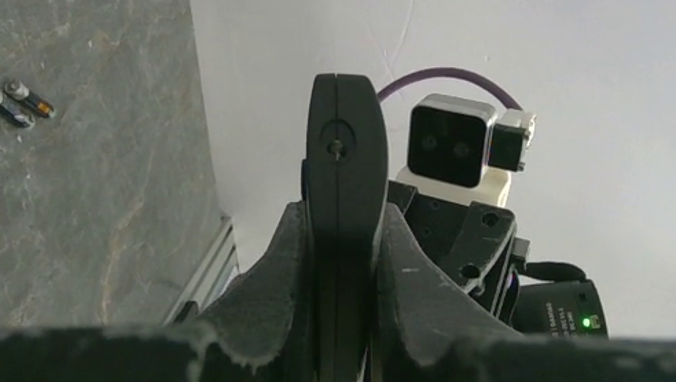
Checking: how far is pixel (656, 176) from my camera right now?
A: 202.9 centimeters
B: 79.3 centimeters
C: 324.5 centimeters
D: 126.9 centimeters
B
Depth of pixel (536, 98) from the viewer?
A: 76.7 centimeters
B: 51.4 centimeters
A
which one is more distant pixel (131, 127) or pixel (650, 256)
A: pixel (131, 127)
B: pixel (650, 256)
B
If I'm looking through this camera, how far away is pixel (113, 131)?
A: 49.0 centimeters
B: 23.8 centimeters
A
